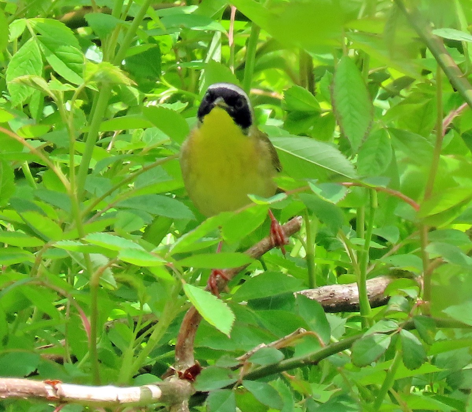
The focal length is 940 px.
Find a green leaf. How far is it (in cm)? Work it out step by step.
Pixel: (351, 102)
Endpoints: (344, 56), (356, 151)
Apparent size = √((356 - 344)² + (151 - 56)²) = 96 px
Actual size ≈ 3.5 cm
Distance from the camera = focal length × actual size / apparent size = 940 × 3.5 / 96 = 34.3 cm
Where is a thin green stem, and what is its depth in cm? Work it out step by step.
Pixel: (365, 261)
Endpoints: (363, 325), (371, 189)
Apparent size = √((371 - 363)² + (325 - 189)²) = 136 px
Actual size ≈ 6.7 cm
Distance from the camera = focal length × actual size / apparent size = 940 × 6.7 / 136 = 46.3 cm
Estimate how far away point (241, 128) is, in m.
0.65
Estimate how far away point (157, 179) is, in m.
0.43
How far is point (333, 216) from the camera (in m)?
0.37
